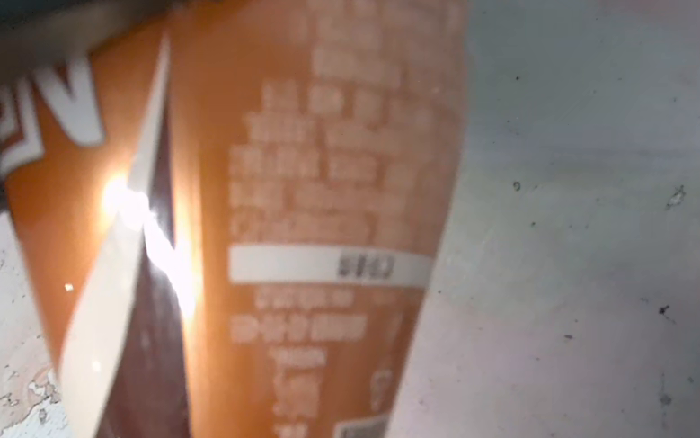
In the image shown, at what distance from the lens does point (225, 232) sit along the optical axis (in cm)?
5.6

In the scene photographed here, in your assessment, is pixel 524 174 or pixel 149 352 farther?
pixel 524 174

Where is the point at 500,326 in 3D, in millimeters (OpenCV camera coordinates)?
(50, 36, 221)

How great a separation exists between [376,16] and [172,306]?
3.1 centimetres

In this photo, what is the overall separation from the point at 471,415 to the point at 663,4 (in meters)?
0.15

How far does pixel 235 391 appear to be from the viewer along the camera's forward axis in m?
0.06

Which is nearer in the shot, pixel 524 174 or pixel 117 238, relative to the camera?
pixel 117 238

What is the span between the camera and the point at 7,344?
0.883 ft

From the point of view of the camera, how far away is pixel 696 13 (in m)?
0.26

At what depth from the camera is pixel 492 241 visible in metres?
0.23

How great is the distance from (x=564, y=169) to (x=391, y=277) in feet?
0.63

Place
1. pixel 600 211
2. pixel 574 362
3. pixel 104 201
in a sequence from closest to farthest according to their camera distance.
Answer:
pixel 104 201 < pixel 574 362 < pixel 600 211

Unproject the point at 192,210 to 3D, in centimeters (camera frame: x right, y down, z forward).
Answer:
(-1.4, -0.1, 5.5)

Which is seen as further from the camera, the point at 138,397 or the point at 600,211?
the point at 600,211

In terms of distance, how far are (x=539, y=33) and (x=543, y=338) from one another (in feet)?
0.37

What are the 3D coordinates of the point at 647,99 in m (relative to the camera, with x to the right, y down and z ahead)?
(0.098, -0.035, 0.246)

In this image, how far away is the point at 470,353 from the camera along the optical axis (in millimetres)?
219

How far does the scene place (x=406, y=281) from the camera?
0.07 m

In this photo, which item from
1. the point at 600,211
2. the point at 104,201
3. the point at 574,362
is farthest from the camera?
the point at 600,211

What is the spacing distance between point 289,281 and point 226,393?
0.01 m

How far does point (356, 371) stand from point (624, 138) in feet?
0.67

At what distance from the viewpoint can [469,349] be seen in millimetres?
220

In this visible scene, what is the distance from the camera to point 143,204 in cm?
5.4
